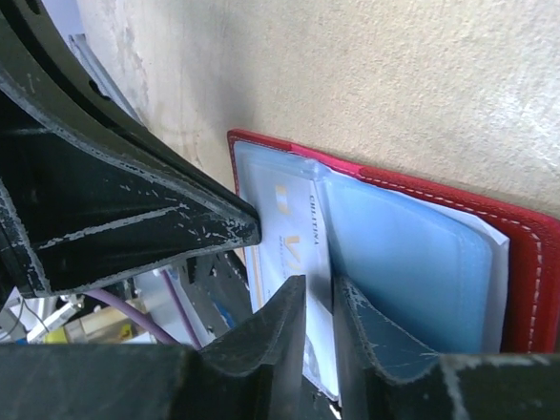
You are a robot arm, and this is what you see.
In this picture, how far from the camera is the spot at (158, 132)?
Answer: 340 mm
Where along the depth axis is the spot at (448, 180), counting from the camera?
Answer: 95 mm
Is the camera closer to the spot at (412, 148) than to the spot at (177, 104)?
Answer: yep
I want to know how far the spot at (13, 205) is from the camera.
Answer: 136 mm
